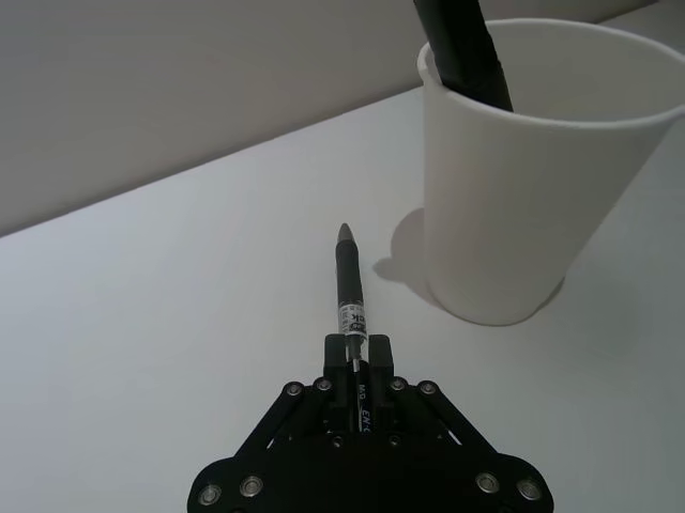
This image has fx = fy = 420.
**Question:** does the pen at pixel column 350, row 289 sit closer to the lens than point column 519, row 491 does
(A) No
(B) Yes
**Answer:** A

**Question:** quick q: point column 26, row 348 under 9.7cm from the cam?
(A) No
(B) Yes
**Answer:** A

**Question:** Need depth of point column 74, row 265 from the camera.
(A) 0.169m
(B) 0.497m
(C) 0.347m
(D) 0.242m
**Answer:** D

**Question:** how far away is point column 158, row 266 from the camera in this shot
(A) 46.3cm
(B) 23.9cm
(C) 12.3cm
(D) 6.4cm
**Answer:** B

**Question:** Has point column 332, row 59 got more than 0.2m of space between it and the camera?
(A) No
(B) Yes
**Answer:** B

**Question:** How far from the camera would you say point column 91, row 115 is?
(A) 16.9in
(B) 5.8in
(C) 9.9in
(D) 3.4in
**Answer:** C

